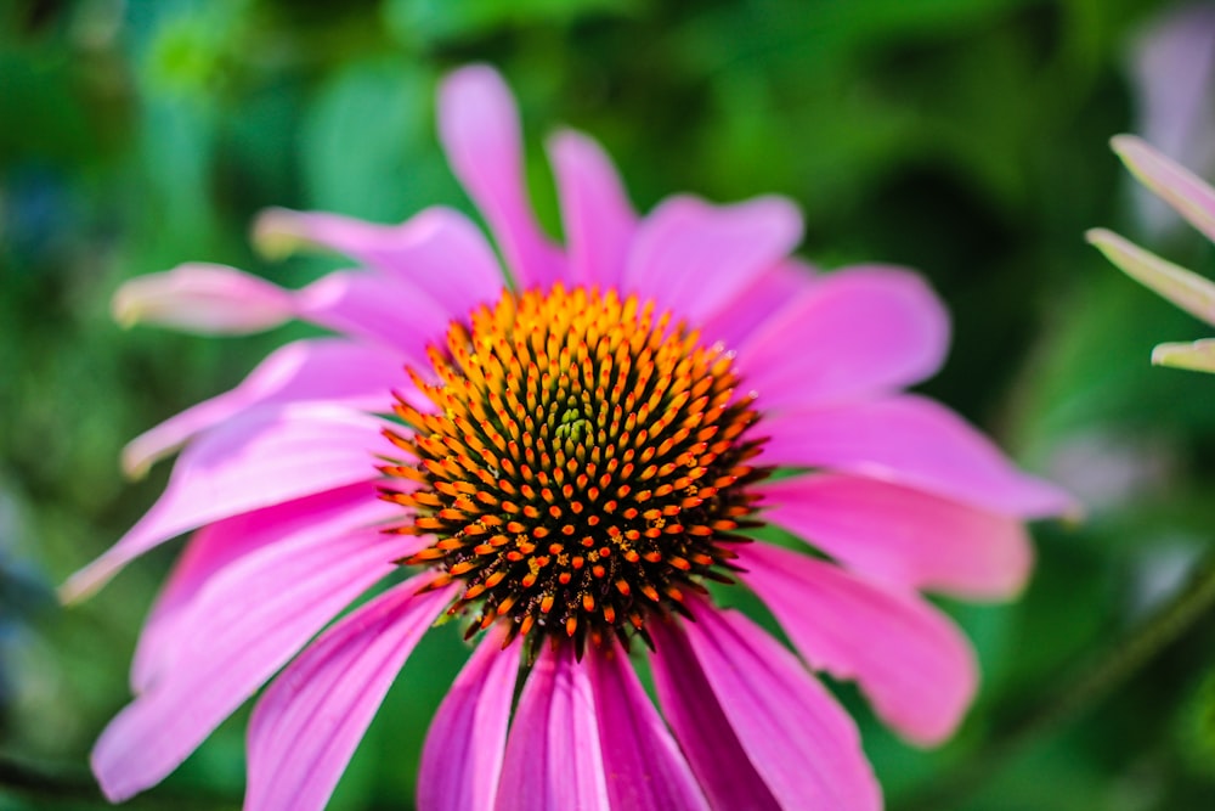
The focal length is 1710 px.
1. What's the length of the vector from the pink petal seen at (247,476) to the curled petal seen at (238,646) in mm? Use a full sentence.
The distance of the pink petal seen at (247,476) from the curled petal seen at (238,646) is about 15 mm.
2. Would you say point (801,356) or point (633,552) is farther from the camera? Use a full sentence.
Of point (801,356) and point (633,552), the one farther from the camera is point (801,356).
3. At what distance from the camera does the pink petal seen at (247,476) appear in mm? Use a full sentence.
Relative to the camera, the pink petal seen at (247,476) sits at a depth of 140 mm.
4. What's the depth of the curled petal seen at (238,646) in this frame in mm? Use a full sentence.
The picture puts the curled petal seen at (238,646) at a depth of 131 mm.
